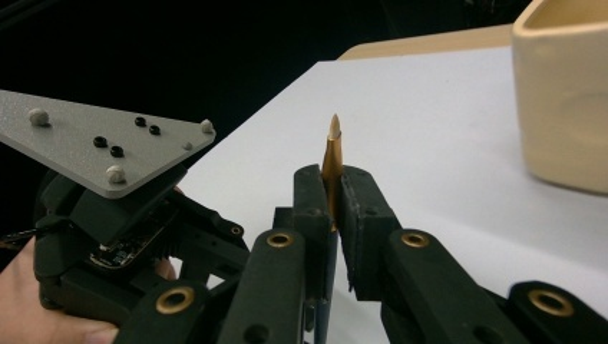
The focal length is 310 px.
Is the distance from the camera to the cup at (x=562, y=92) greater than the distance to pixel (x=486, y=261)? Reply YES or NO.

NO

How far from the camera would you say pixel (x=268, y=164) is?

40.6 cm

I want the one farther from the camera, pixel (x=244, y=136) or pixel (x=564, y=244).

pixel (x=244, y=136)

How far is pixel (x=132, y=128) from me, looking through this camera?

12.0 cm

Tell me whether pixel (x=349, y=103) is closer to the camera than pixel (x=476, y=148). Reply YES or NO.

NO

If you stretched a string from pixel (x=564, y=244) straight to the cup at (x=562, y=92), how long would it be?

8.7 cm

